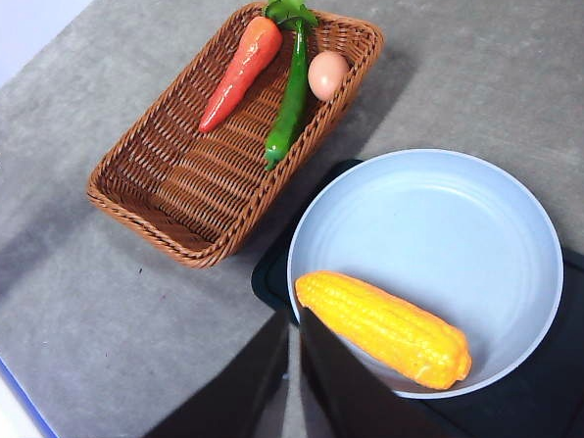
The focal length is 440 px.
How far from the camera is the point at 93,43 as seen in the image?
2.305 ft

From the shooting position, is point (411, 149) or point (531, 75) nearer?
point (411, 149)

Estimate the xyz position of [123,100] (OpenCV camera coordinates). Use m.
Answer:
(-0.229, -0.162, 0.603)

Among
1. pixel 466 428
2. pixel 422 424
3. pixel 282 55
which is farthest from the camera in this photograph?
pixel 282 55

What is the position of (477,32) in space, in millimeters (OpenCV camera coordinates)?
(198, -199, 471)

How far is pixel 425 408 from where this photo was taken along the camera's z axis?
310mm

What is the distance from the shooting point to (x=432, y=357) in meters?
0.281

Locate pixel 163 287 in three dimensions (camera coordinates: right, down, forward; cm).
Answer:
(-12.5, 6.7, 43.0)

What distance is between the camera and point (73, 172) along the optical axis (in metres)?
0.557

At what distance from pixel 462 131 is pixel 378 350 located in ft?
0.753

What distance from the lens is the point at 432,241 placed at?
0.365 m

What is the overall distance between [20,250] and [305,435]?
396 mm

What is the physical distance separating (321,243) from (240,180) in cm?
12.1

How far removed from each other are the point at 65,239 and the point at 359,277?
1.119 feet

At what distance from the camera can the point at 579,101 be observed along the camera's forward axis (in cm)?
39.4

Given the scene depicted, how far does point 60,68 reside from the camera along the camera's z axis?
0.697 meters

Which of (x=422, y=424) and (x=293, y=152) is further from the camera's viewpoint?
(x=293, y=152)

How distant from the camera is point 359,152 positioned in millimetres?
440

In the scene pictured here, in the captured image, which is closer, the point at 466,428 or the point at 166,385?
the point at 466,428

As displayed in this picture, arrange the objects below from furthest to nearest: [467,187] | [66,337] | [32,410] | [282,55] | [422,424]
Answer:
[282,55] > [66,337] > [32,410] > [467,187] > [422,424]

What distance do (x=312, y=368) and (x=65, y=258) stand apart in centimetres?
47.3

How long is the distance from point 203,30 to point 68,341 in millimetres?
443

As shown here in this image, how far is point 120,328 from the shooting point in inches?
16.60
